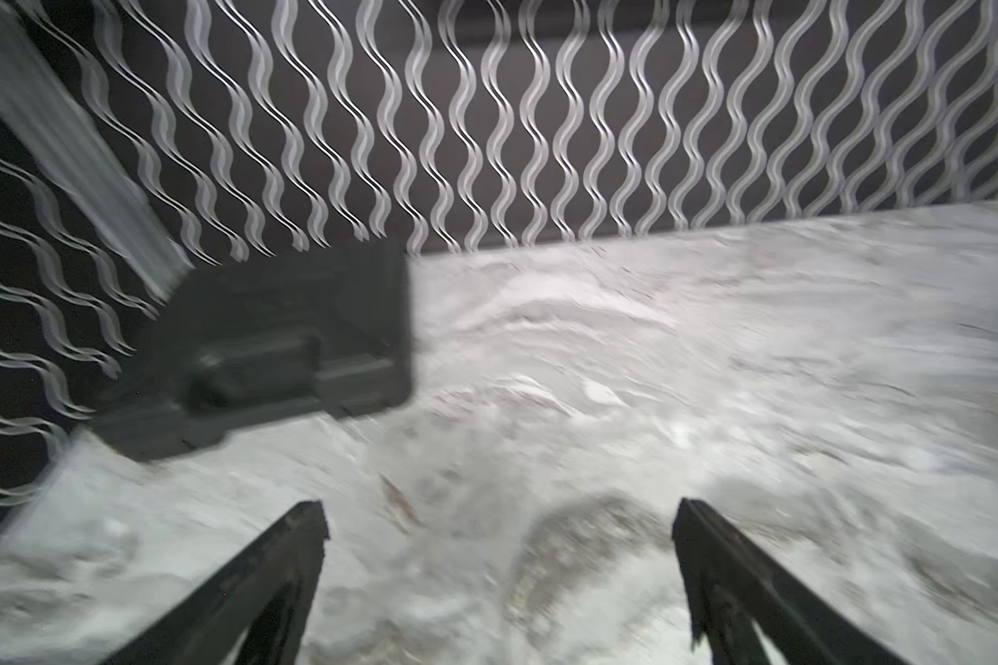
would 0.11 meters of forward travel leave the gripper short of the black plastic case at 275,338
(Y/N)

Y

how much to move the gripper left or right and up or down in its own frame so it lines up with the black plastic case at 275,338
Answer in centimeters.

20.0 left, then 7.7 down

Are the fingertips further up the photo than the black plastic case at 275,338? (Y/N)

N

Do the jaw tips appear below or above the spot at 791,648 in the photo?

above

